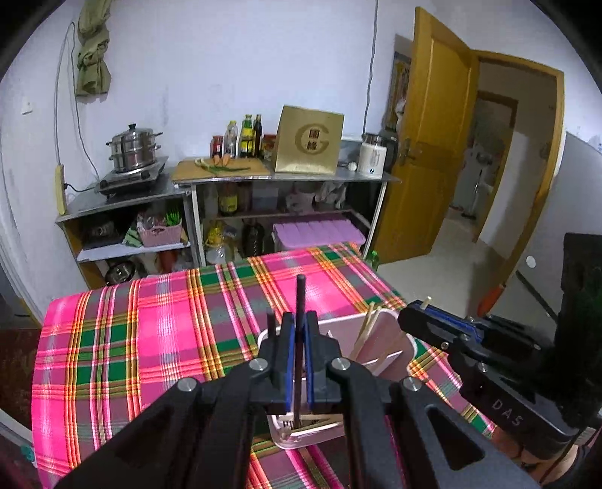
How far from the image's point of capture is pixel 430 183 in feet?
4.689

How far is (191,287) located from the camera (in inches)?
16.40

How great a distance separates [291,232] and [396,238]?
810 mm

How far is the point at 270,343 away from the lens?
9.3 centimetres

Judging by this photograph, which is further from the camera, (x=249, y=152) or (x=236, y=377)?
(x=249, y=152)

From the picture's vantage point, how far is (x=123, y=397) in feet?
0.707

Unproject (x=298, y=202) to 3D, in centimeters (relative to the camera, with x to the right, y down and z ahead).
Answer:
(0.6, -35.1, 143.4)

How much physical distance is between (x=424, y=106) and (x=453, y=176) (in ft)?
2.386

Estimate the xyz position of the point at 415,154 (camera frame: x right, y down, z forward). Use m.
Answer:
(0.741, -0.656, 1.220)

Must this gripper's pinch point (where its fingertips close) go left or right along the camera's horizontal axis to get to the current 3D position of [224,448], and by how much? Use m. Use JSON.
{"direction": "left", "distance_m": 0.018}

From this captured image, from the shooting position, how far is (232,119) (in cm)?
112.7

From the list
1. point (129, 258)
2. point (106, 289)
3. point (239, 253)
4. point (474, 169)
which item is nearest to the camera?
point (106, 289)

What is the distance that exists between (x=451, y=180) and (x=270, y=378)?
2043 millimetres

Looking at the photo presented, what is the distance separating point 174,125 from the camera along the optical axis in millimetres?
1022

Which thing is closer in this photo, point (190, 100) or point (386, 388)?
point (386, 388)

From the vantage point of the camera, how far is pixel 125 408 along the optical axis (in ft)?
0.667

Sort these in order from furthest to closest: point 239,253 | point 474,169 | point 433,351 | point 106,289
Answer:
point 474,169, point 239,253, point 106,289, point 433,351

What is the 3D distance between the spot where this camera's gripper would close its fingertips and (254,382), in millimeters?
61

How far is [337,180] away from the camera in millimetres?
1064

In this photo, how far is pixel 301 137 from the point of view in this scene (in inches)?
35.98

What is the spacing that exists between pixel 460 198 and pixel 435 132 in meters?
2.440

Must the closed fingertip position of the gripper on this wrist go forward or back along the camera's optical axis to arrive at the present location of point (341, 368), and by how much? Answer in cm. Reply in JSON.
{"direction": "back", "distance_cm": 5.5}

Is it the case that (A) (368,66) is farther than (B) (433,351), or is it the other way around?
(A) (368,66)

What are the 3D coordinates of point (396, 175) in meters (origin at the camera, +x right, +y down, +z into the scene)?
(0.600, -0.508, 1.260)

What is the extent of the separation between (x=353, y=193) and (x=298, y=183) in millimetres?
417

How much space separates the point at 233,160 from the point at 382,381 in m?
1.204

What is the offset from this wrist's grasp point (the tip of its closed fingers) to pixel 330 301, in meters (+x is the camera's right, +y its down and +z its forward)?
(0.063, 0.046, 0.301)
